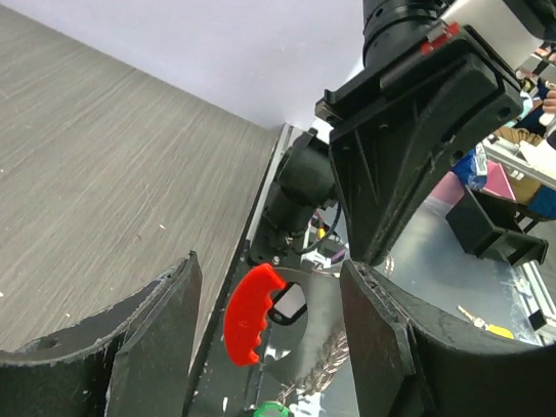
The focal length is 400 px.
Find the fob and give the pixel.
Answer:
(288, 303)

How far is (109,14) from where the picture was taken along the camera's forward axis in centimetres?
74.4

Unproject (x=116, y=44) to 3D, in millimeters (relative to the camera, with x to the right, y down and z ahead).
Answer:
(-310, -313, 774)

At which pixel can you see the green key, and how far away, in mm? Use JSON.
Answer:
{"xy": [270, 413], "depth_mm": 367}

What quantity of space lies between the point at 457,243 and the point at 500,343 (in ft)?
2.468

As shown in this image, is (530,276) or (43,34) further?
(530,276)

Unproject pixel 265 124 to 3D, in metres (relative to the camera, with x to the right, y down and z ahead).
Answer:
(-0.025, -0.170, 0.821)

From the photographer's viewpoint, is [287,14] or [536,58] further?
[536,58]

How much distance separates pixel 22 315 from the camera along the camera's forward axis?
0.360 metres

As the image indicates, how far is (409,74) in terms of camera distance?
0.685 ft

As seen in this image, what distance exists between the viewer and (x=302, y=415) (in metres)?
0.394

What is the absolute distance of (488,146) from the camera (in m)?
1.203

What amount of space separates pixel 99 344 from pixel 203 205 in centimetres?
49.8

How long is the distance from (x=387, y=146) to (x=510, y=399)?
0.656 ft

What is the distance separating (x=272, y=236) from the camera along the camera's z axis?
55.8 centimetres

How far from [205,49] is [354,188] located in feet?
1.991

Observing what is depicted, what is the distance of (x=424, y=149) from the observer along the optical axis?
0.709ft

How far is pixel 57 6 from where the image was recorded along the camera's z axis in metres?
0.749

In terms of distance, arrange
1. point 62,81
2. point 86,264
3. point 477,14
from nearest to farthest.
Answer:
point 477,14 < point 86,264 < point 62,81

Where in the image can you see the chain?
[327,356]
